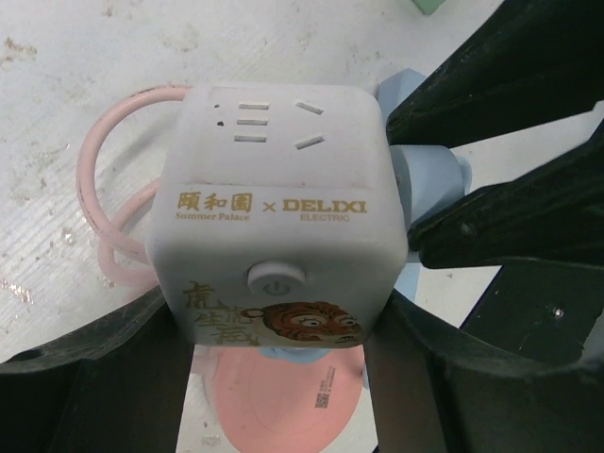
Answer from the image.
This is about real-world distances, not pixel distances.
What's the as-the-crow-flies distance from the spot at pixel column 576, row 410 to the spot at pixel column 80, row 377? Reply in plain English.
Looks like 0.070m.
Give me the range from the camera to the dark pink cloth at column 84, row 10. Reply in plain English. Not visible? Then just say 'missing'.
missing
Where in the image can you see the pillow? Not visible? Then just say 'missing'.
missing
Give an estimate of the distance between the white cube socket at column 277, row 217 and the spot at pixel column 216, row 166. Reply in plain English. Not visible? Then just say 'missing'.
0.019m or so.
